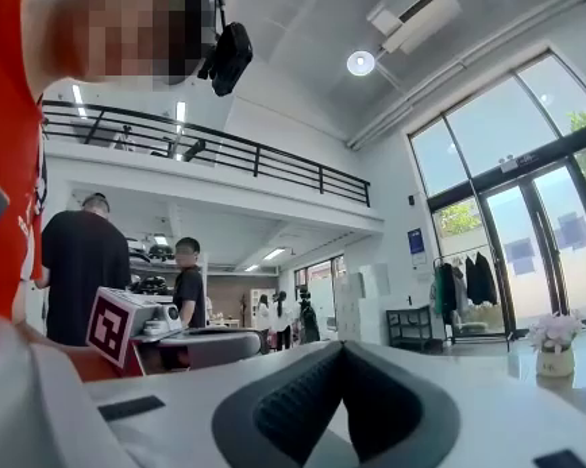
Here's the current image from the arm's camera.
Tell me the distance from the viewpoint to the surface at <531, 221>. Its depth is about 5 feet.
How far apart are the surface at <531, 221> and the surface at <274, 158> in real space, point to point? Roughly 13 feet.
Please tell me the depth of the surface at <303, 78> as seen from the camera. Somewhere near 12 feet.
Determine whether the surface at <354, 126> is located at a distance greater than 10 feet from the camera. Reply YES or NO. YES.
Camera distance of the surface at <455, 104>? Maybe 8 feet.
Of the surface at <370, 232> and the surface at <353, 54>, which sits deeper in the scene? My answer is the surface at <370, 232>.
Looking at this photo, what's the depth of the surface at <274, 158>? The camera is 11 feet from the surface at <274, 158>.
